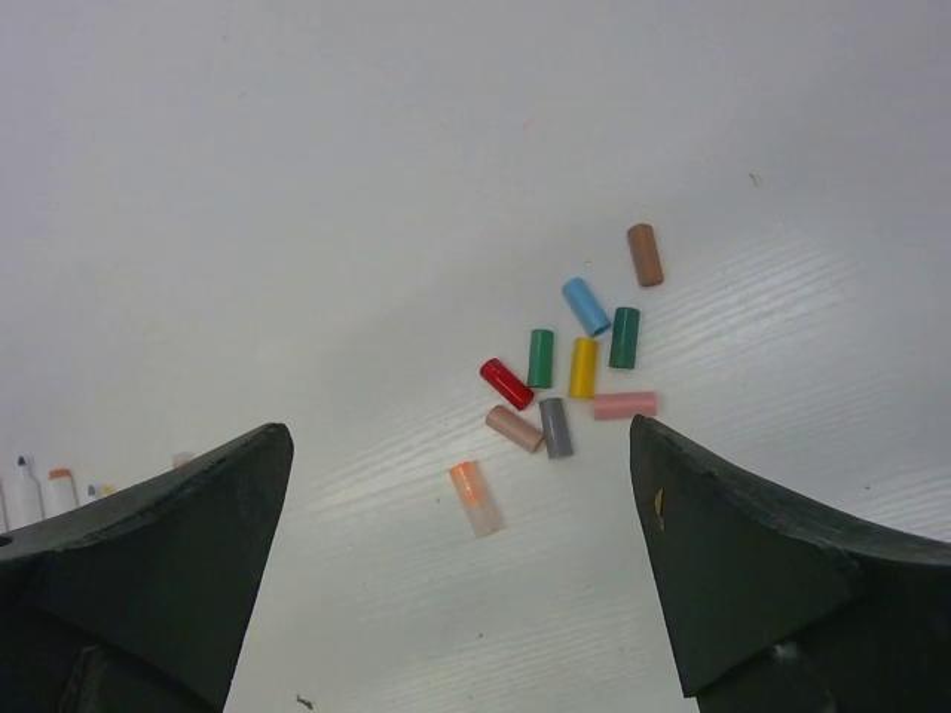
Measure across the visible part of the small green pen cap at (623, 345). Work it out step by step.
Real size ≈ 3.0 cm
Edges: (621, 367), (627, 308)
Size in pixels = √((627 - 621)² + (367 - 308)²) = 59 px
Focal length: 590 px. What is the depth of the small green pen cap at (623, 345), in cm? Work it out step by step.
Distance from the camera = focal length × real size / size in pixels = 590 × 3.0 / 59 = 30.0 cm
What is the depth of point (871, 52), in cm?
28.2
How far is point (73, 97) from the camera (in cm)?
45.0
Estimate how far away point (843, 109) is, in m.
0.283
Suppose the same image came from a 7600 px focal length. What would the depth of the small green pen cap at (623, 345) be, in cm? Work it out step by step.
Distance from the camera = focal length × real size / size in pixels = 7600 × 3.0 / 59 = 386.4 cm
